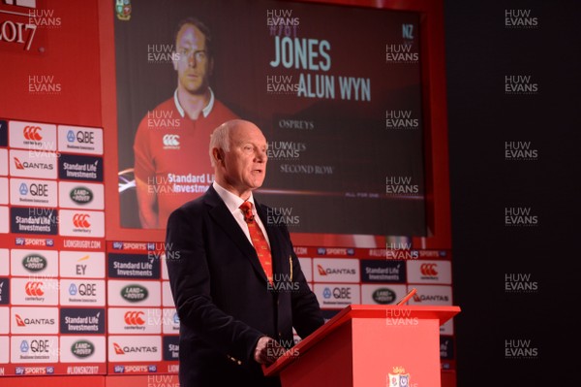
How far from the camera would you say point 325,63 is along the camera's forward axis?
1229cm

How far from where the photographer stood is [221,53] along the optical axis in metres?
11.8

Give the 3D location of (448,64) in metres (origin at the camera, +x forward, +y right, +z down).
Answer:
(13.02, 1.10, -0.90)

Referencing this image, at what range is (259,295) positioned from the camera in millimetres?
5891

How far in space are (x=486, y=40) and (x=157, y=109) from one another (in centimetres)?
284

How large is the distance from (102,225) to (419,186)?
281 centimetres

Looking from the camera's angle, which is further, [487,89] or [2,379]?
[487,89]

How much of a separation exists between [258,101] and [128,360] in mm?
2185

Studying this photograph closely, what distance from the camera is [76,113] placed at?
1068 centimetres

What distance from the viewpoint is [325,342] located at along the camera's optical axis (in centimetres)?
498

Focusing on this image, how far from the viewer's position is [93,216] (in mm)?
10547

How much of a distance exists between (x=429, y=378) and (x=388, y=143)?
7.52m

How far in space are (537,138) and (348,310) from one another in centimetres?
822

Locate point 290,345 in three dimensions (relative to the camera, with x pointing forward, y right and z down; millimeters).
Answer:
(5941, -2, 483)

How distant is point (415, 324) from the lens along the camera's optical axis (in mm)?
5012

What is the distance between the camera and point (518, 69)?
12.9m

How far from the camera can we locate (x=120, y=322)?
10492 mm

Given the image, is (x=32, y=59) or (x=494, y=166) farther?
(x=494, y=166)

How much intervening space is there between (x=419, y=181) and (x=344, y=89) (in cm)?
85

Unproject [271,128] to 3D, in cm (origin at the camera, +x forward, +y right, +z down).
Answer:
(1184, -12, -41)
